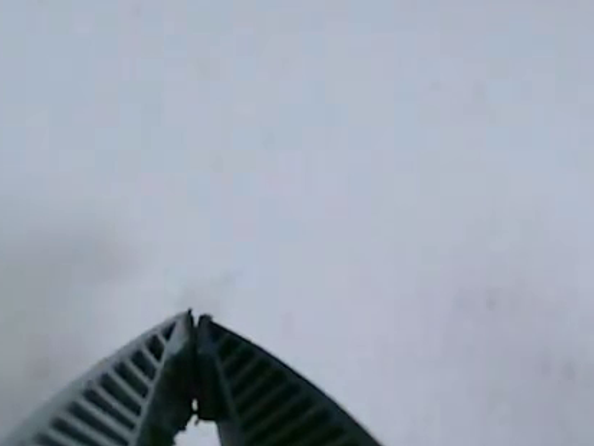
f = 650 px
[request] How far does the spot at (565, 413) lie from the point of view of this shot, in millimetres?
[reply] 188 mm
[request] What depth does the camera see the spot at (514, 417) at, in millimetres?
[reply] 183 mm
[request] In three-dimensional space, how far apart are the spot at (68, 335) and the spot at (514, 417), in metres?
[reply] 0.120 m
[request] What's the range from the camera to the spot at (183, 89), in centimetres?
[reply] 19.0 cm
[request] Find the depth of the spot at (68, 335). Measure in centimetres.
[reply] 15.7 cm
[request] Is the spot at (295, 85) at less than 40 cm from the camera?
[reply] yes
